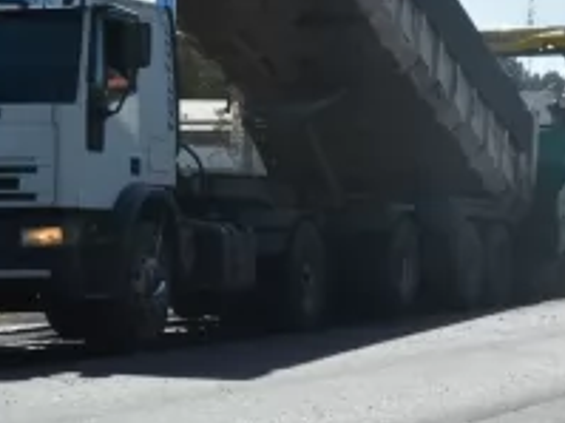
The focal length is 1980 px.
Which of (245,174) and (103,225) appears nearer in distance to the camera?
(103,225)

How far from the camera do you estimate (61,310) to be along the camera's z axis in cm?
1686

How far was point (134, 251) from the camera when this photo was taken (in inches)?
677

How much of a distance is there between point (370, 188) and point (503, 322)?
9.41 feet

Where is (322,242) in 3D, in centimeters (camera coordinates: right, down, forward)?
(43, 34, 2162)

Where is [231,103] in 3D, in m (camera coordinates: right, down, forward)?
(-0.55, -1.17, 21.66)

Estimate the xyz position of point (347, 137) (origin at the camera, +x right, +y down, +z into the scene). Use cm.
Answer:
(75, -85, 2279)

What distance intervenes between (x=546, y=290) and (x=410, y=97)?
6099 mm

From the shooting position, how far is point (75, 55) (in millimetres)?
16668

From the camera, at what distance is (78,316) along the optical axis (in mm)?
16977

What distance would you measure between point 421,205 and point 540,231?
3864 millimetres

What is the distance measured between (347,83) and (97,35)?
5.55 m

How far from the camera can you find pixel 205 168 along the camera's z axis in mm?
19607

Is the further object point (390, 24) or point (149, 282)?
point (390, 24)

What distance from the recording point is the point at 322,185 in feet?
73.9

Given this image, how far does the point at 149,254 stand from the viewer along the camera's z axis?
690 inches

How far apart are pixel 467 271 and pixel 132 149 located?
760cm

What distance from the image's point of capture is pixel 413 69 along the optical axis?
2167 cm

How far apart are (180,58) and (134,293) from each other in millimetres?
3908

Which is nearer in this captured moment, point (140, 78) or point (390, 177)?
point (140, 78)

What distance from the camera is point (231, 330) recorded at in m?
21.0

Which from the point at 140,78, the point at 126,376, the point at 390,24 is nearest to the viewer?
the point at 126,376

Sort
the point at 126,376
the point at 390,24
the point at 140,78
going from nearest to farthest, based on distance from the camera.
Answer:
the point at 126,376
the point at 140,78
the point at 390,24
